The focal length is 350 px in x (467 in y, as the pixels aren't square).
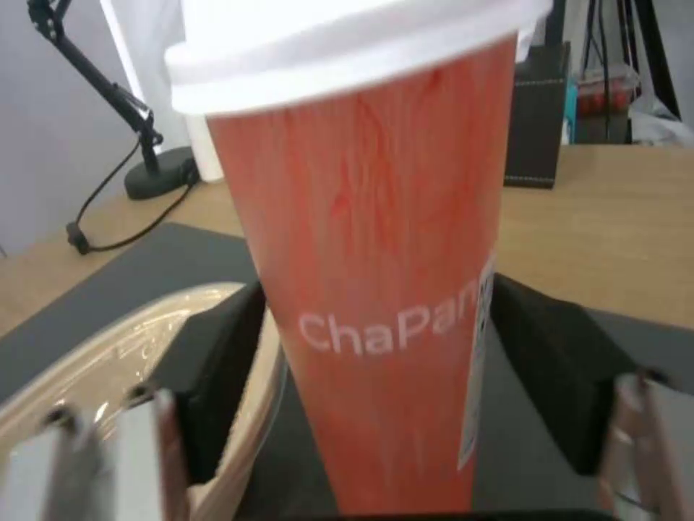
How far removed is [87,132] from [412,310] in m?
1.10

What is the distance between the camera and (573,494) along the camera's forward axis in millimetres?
173

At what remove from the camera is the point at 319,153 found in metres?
0.06

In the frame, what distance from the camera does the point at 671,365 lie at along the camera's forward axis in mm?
211

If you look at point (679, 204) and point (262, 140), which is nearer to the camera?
point (262, 140)

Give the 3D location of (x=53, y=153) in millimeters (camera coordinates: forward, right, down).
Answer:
(874, -745, -207)

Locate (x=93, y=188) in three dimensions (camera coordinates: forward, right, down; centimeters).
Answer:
(93.3, -68.8, -14.9)

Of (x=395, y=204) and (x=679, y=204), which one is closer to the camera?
(x=395, y=204)

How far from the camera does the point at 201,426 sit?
86 millimetres

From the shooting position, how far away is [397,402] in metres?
0.09

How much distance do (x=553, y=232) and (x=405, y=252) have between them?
315 mm

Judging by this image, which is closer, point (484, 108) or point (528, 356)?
point (484, 108)

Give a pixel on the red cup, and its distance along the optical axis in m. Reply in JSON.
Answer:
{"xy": [376, 289], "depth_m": 0.074}

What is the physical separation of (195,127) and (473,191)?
0.58 m

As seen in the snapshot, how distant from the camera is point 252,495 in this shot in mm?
204

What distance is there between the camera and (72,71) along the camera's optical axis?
85.9 centimetres

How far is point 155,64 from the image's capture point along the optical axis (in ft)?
2.80
